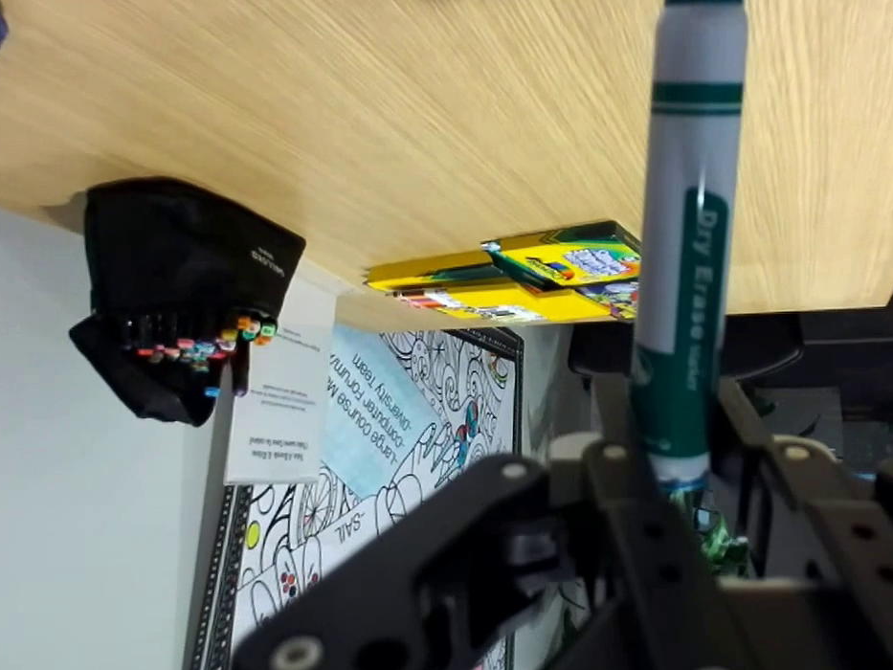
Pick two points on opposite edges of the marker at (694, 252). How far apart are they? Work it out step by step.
Physical span ≈ 1.7 cm
Edges: (642, 248), (728, 255)
Span in pixels = √((728 - 642)² + (255 - 248)²) = 86 px
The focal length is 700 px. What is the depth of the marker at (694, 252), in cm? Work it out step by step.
Distance = focal length × physical span / span in pixels = 700 × 1.7 / 86 = 13.8 cm
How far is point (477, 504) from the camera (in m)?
0.110
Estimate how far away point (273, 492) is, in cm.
116.5
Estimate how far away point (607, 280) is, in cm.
88.7
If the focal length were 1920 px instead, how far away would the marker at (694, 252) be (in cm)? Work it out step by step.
Distance = focal length × physical span / span in pixels = 1920 × 1.7 / 86 = 38.0 cm
